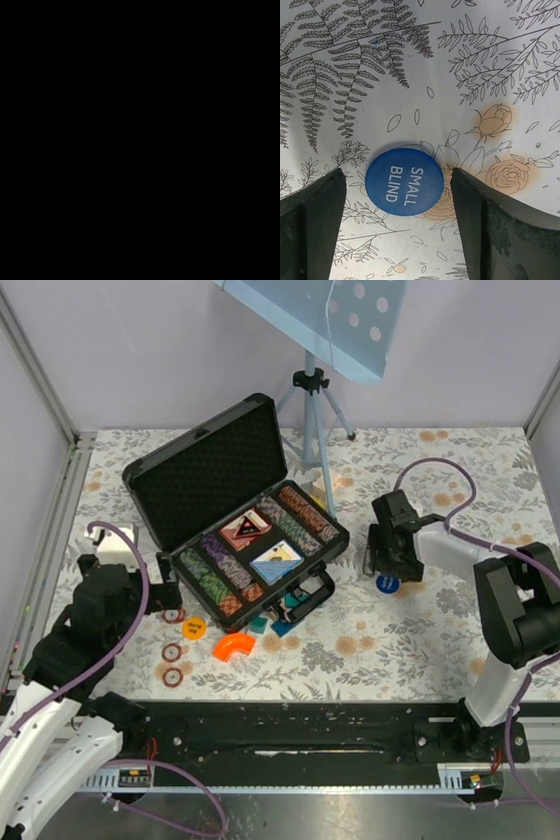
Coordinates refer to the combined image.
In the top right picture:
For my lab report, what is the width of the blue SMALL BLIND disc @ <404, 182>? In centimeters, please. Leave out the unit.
4.8
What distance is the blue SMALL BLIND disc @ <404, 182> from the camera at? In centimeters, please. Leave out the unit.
15.5
